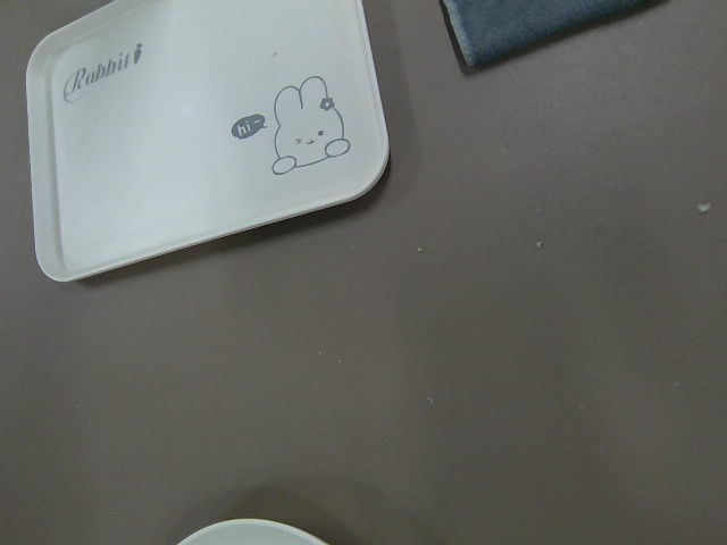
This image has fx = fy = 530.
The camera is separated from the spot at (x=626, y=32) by 30.4 cm.
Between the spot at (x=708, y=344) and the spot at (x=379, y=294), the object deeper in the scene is the spot at (x=379, y=294).
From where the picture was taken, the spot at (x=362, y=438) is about 32.9 cm away.
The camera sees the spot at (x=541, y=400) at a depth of 29.7 cm.
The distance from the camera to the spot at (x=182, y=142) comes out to 40.3 cm.
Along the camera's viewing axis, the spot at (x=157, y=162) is 40.9 cm out.
